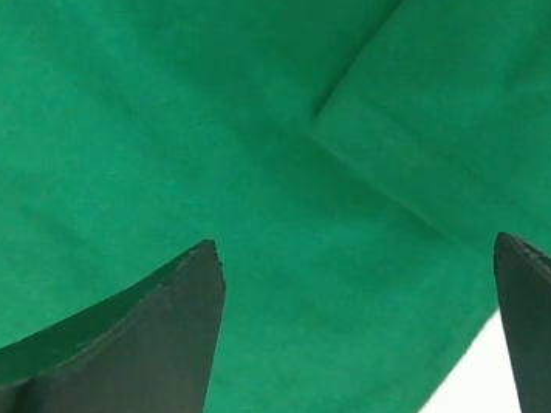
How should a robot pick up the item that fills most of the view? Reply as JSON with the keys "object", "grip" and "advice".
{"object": "green fabric", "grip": "gentle pinch", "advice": "Pinch a raised fold or an edge and lift slowly so it does not snag."}
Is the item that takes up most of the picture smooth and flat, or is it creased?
It is spread out but creased, with a visible fold line at the upper right.
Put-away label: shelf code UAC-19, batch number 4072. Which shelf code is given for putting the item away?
The shelf code is UAC-19.
What's the camera depth reading for point (209, 187) (cm)? Tell me briefly.
I'd say 22.6 cm.
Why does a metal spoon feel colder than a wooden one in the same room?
Metal conducts heat away from your hand faster than wood does, so it feels colder.
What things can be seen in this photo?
Green fabric, two dark gripper fingers, white area
Point (144, 245) is it farther from camera than point (378, 75)? (Y/N)
Y
depth from camera for the point at pixel (548, 93)
I need it in cm. Tell me briefly.
That's 19.0 cm.
What's the camera's distance to point (359, 409) (cm)? Tell me briefly.
26.7 cm or so.
